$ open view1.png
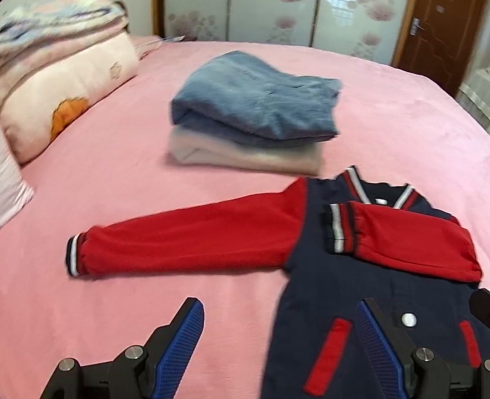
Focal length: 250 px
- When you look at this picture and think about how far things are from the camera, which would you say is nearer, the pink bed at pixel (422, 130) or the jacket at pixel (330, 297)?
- Pretty sure it's the jacket.
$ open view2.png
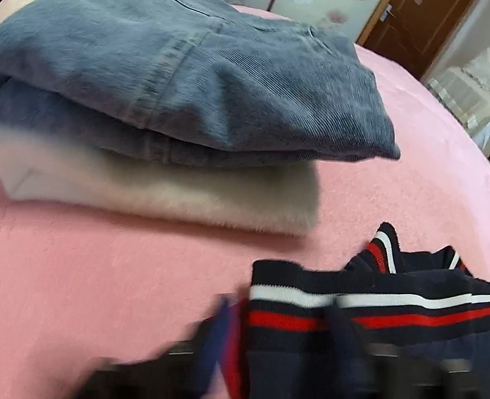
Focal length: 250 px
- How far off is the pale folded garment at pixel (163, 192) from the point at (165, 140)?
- I'd say 29 millimeters.
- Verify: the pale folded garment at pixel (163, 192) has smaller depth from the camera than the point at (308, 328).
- No.
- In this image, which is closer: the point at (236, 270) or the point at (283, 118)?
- The nearer one is the point at (283, 118).
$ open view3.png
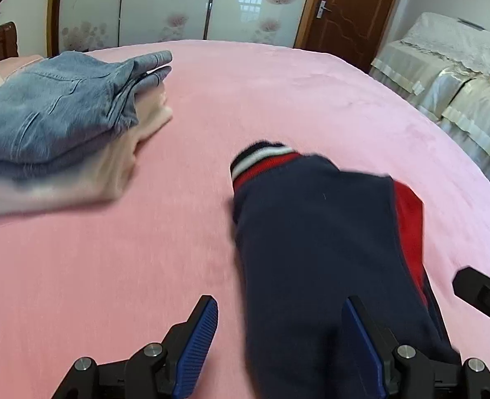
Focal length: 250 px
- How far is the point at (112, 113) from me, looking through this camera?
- Its depth is about 199 millimeters.
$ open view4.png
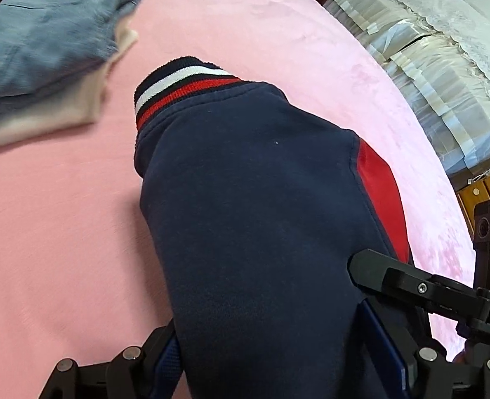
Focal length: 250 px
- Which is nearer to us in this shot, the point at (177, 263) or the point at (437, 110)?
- Looks like the point at (177, 263).
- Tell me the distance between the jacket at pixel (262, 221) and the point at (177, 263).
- Straight line: 41 millimeters.
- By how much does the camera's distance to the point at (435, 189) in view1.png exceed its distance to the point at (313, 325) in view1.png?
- by 171 millimeters
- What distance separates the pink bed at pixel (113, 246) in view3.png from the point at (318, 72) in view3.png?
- Around 878 millimeters.
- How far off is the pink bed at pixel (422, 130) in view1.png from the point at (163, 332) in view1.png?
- I get 758 millimeters.
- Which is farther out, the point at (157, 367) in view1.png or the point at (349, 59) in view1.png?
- The point at (349, 59) in view1.png is the farther one.
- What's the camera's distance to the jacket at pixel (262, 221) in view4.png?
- Close to 108 millimeters.
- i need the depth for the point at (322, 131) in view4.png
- Roughly 138 millimeters.
